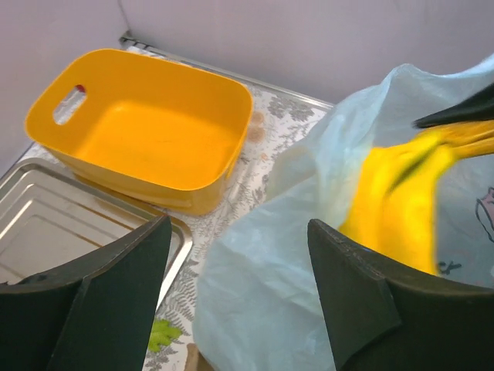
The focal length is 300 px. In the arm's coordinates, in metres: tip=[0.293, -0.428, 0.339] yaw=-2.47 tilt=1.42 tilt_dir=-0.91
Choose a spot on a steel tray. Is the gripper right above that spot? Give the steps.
Steel tray: pixel (46, 232)
Going straight down, the gripper lands at: (236, 318)
Error right in the image: about -0.301 m
Error up in the image: about 0.121 m
Image right, in the arm's axes = (cos(yaw), sin(yaw)) = (cos(-2.47), sin(-2.47)) = (-0.783, -0.622)
Image up, in the arm's axes = (-sin(yaw), cos(yaw)) = (0.622, -0.783)
Move = error right * image right + error up * image up = -0.301 * (-0.783, -0.622) + 0.121 * (0.622, -0.783) = (0.311, 0.092) m
New position = tip + move = (0.293, -0.428) + (0.311, 0.092) = (0.604, -0.336) m
Distance to move = sqrt(0.311^2 + 0.092^2) = 0.324 m
Lined up (within 0.02 m)? 0.324 >= 0.02, so no
